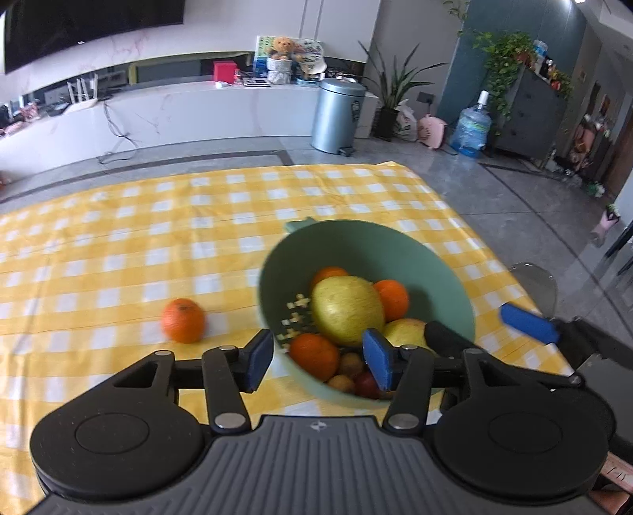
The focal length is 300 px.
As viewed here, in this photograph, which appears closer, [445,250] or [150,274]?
[150,274]

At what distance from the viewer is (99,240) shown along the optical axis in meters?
0.336

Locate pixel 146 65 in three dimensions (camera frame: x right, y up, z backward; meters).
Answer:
(-1.016, 1.185, -1.227)

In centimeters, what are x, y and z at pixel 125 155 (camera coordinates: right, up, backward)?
(-105.5, 60.2, -129.0)

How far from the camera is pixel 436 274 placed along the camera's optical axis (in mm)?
297

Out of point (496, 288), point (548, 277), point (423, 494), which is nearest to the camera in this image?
point (423, 494)

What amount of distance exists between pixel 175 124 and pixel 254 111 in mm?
456

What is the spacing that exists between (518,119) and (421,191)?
2.495 m

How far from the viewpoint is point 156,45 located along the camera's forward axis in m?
1.148

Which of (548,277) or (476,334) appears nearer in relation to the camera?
(476,334)

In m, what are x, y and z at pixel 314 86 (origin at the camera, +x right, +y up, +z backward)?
(-0.016, 1.062, -1.530)

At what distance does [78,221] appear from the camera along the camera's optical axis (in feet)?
1.159

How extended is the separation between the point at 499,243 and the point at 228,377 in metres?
1.507

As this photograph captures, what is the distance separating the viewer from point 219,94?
134.0 centimetres

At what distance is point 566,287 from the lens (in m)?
1.140

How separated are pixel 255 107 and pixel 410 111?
1.132 meters

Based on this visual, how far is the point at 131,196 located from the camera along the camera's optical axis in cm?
41.3

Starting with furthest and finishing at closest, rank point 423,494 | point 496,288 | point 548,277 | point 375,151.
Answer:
point 375,151 > point 548,277 > point 496,288 > point 423,494

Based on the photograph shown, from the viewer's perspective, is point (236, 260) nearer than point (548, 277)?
Yes

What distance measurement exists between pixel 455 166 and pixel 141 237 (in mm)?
2059

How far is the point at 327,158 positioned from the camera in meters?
1.526

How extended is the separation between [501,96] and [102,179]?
9.728 ft

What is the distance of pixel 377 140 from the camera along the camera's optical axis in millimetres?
1874
